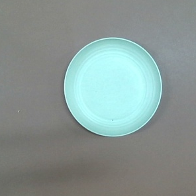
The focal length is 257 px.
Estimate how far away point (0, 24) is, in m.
0.580
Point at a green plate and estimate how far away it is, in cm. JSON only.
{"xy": [112, 86], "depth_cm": 60.5}
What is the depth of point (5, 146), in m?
0.627
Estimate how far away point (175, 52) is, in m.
0.598
